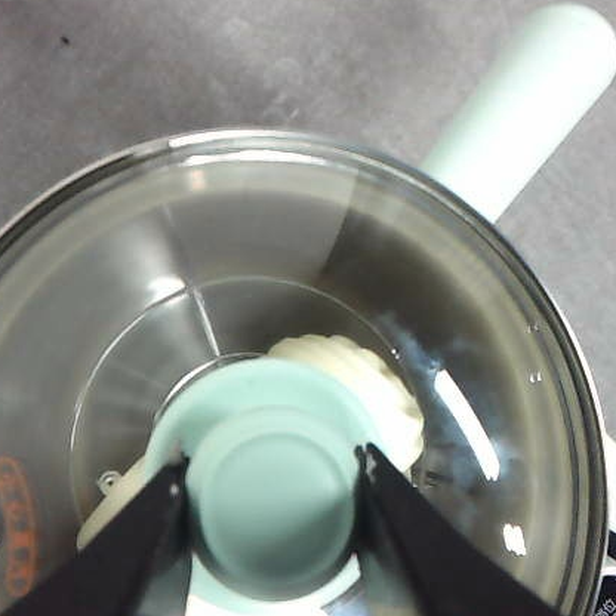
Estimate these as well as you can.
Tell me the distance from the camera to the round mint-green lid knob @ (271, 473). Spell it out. one hundred seven millimetres
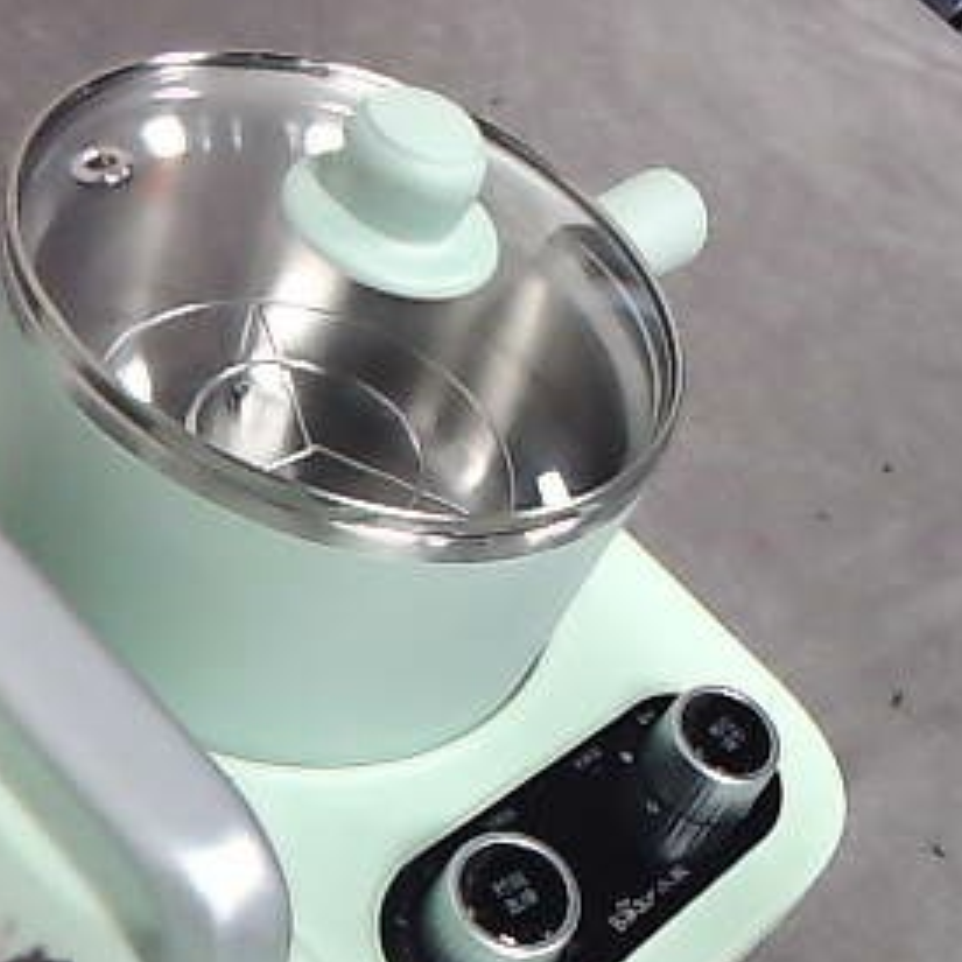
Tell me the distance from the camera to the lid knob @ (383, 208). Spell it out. three hundred forty-one millimetres
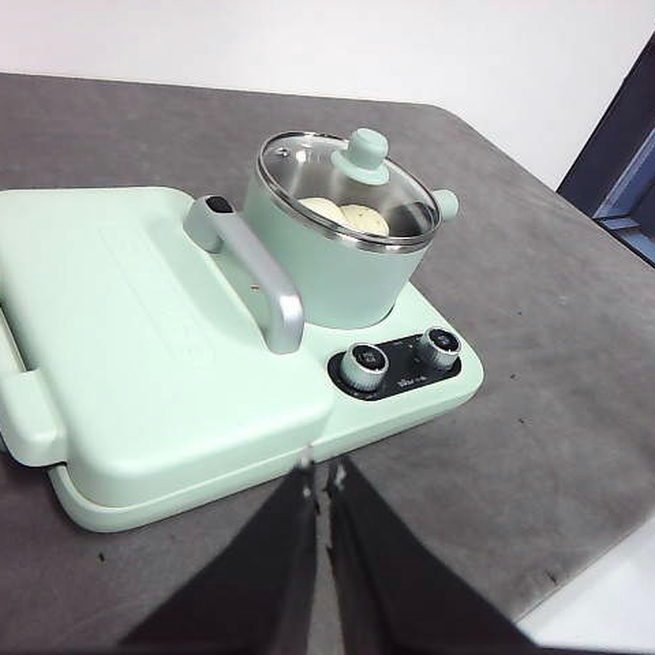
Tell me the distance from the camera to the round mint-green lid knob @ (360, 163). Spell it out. four hundred seventy-five millimetres
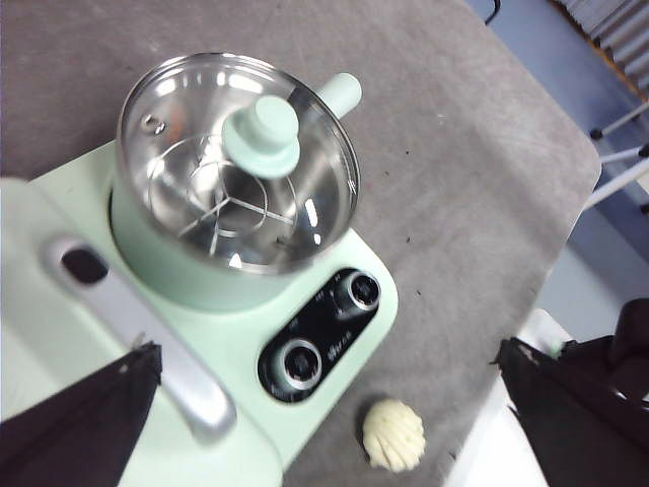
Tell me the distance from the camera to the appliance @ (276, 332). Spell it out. three hundred forty-nine millimetres
